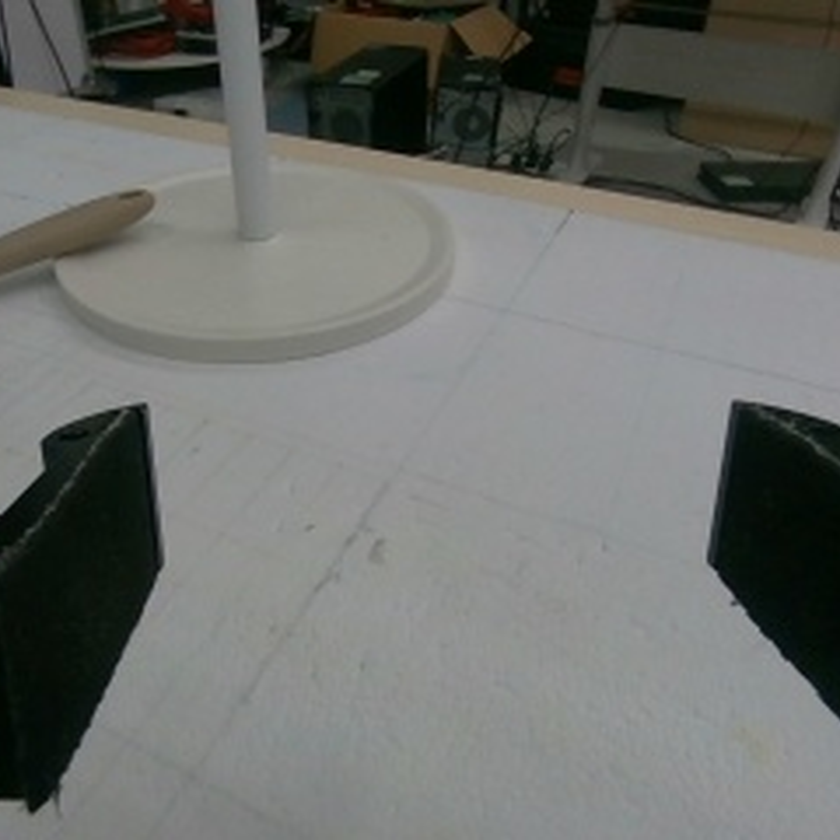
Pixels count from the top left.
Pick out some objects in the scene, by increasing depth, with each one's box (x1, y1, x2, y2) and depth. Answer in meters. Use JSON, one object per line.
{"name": "white round stand", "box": [56, 168, 455, 360], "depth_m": 0.381}
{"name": "black computer speaker", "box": [308, 46, 427, 154], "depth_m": 1.704}
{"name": "black computer speaker", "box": [430, 56, 504, 164], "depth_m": 1.739}
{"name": "cardboard box", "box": [312, 4, 528, 91], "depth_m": 2.570}

